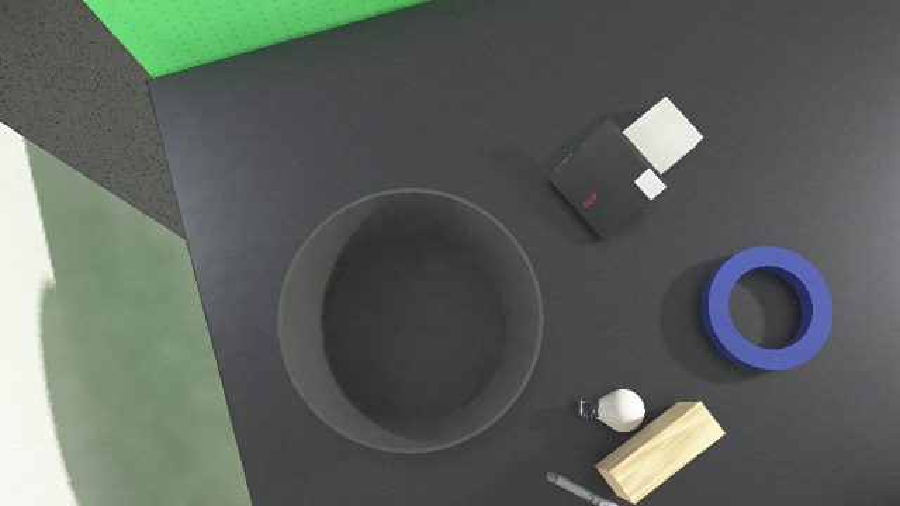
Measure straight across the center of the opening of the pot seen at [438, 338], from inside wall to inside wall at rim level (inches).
8.3 inches
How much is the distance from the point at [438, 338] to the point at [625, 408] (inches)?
7.0 inches
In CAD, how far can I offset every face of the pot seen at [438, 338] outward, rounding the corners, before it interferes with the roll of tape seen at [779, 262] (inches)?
6.6 inches
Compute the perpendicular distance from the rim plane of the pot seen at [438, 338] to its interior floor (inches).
3.7 inches
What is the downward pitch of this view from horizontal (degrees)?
80 degrees
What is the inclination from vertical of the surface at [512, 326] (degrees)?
14 degrees
